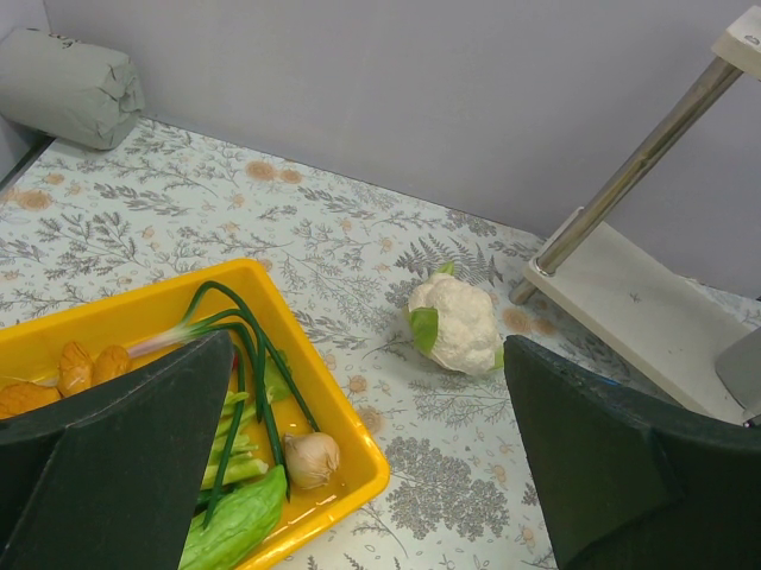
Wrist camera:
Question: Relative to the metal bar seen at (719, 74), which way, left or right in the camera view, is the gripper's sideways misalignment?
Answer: left

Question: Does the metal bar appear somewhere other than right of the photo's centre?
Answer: no

